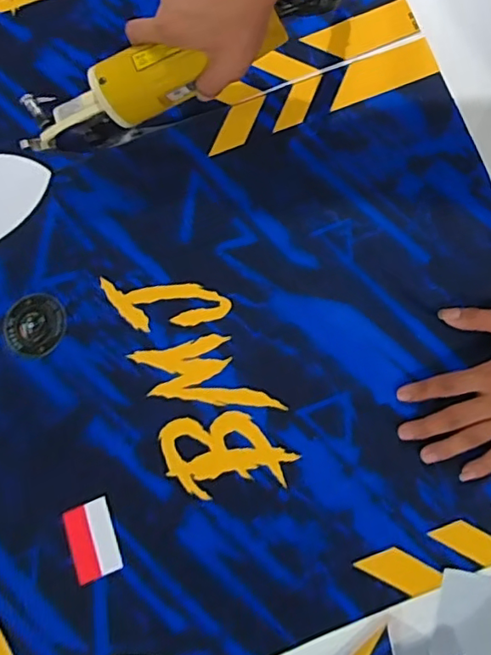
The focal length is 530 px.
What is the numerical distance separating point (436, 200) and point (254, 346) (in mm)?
223

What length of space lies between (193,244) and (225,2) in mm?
231

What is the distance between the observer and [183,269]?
0.537 m

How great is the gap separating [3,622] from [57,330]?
0.820 ft

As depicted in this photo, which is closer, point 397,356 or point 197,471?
point 397,356

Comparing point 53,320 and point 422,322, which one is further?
point 53,320

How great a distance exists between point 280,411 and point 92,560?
0.203 meters

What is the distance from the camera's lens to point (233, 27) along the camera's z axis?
15.12 inches

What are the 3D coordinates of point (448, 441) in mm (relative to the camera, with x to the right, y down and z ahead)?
(183, 95, 477)

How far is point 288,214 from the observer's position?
0.508 m

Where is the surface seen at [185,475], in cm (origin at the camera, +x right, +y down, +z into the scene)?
(-4.4, 12.0, 54.2)

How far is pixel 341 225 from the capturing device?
0.496m

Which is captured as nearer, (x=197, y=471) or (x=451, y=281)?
(x=451, y=281)

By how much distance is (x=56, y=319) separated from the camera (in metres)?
0.565

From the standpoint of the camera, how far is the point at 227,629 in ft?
1.743

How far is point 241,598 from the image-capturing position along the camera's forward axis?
53.2 cm

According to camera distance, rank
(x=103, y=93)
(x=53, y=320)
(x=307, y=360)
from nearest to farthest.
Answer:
(x=103, y=93) → (x=307, y=360) → (x=53, y=320)

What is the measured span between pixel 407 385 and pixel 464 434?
64 mm

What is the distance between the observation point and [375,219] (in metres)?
0.487

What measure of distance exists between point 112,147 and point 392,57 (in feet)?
0.978

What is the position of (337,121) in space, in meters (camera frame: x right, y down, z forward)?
(0.091, -0.208, 0.491)

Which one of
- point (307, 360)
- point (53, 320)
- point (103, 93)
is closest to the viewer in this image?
point (103, 93)

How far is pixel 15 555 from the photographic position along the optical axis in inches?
23.21
